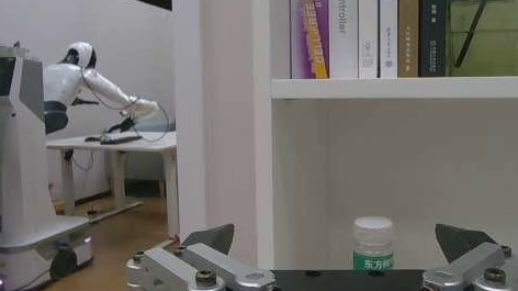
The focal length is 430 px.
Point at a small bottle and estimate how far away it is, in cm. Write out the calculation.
Location: (373, 232)
Endpoints: (356, 243), (392, 243)
Apparent span = 392 − 356 = 36 px
Actual span ≈ 3.5 cm
Depth = focal length × actual span / apparent span = 430 × 3.5 / 36 = 41.8 cm
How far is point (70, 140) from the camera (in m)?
3.168
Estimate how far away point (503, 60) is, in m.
0.452
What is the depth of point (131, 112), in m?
2.761
